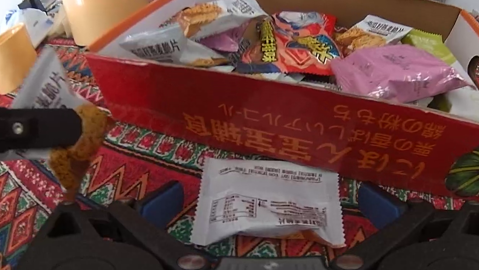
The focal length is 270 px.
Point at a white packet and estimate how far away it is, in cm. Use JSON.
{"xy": [264, 199], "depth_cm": 13.9}
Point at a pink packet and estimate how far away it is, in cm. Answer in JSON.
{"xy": [400, 73], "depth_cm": 14.8}
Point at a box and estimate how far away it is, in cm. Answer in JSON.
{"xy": [380, 142], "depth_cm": 13.3}
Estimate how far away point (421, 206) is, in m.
0.079
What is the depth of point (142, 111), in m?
0.181
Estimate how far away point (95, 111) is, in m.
0.133
